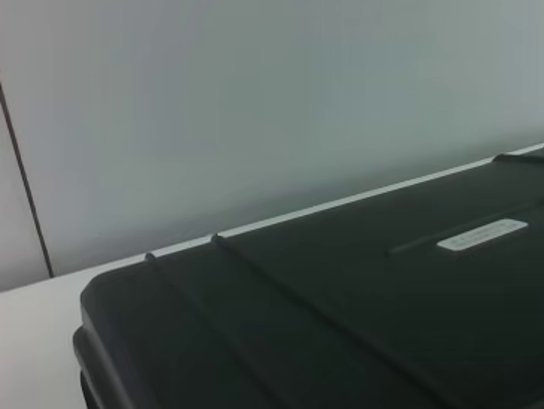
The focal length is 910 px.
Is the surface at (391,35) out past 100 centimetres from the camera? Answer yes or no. no
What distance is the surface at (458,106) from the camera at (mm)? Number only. 524
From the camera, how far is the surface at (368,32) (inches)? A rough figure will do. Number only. 18
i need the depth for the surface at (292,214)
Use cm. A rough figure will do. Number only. 54
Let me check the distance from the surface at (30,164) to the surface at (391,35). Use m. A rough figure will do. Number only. 0.19
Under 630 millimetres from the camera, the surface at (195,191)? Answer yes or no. yes
